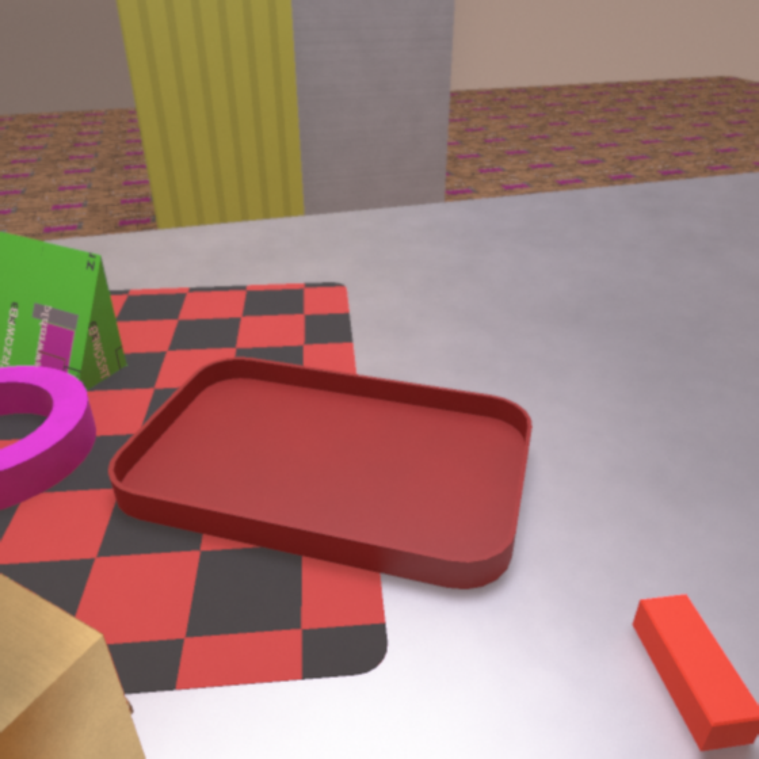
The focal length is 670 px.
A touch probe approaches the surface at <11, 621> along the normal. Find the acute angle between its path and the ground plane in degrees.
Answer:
90 deg
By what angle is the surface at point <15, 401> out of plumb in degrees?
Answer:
0 deg
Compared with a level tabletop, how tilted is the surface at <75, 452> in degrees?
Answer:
90 deg
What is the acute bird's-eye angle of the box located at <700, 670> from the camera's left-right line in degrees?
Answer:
82 deg
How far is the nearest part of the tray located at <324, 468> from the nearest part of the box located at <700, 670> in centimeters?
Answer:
5.8 centimeters
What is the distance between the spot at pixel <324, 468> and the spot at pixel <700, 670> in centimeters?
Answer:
20.5 centimeters
